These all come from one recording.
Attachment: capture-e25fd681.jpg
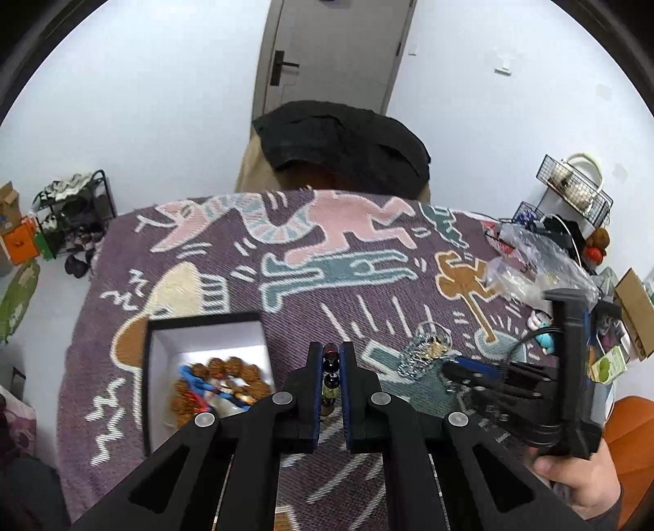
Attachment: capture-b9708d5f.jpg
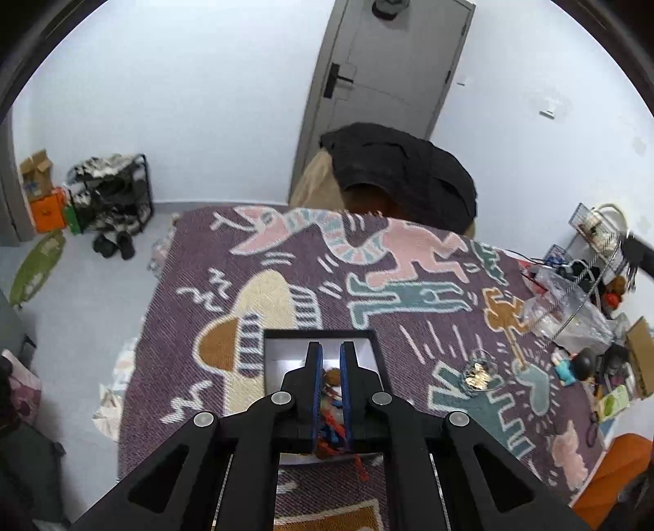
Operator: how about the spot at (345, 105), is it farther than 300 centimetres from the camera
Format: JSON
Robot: {"value": false}
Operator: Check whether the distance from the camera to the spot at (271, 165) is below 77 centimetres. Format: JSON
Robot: {"value": false}
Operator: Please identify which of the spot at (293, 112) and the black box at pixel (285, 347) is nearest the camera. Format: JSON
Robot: {"value": "black box at pixel (285, 347)"}
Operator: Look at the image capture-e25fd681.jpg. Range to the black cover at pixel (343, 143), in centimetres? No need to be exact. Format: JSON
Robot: {"value_cm": 56}
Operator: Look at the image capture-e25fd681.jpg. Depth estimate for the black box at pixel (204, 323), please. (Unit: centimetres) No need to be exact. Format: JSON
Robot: {"value_cm": 19}
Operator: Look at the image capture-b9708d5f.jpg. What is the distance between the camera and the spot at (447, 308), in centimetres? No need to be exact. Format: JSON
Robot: {"value_cm": 37}
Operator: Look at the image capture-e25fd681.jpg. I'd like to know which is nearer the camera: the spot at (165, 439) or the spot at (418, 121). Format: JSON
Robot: {"value": "spot at (165, 439)"}
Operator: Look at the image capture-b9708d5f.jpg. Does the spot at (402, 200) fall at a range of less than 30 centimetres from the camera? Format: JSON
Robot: {"value": false}
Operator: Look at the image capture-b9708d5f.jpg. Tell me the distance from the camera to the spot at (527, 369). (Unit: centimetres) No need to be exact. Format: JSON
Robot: {"value_cm": 31}
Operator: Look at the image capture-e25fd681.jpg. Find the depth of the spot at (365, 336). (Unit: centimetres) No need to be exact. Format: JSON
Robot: {"value_cm": 27}
